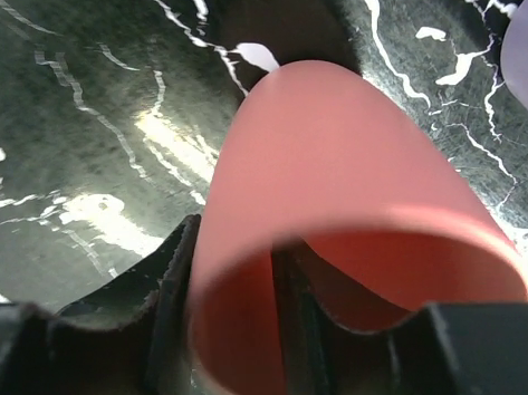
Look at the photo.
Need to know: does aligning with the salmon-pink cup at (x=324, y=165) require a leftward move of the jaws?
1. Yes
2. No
2
